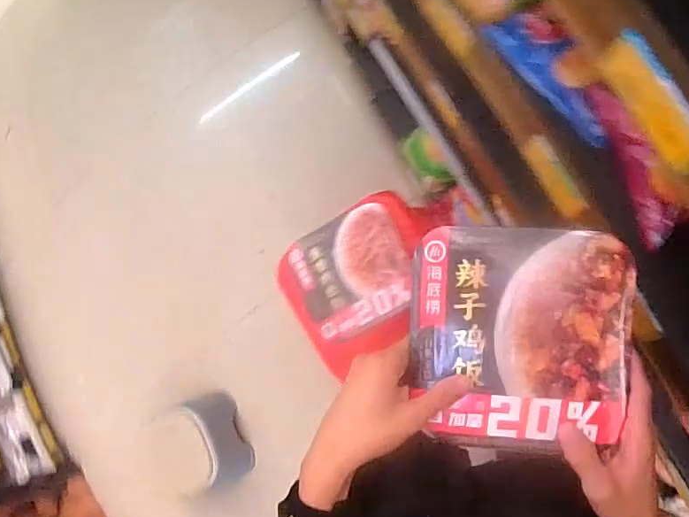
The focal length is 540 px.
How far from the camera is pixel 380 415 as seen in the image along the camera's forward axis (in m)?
0.389

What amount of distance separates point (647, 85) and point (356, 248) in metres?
0.584

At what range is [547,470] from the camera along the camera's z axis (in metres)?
0.472

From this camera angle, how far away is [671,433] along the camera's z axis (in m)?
0.660

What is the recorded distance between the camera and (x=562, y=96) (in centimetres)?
48.3

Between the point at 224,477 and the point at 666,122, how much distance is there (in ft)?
4.646

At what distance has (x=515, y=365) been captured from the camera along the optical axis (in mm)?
388

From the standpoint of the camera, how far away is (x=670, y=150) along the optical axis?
27.2 cm

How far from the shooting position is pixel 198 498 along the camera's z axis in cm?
138.1

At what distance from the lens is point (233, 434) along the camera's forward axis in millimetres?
1447

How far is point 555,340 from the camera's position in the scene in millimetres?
376

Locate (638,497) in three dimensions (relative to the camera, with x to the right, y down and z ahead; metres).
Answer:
(0.212, 0.178, 0.331)

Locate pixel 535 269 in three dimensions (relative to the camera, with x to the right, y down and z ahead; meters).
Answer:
(0.142, 0.007, 0.386)

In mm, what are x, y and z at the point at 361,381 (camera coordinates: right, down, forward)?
(12, 91, 401)
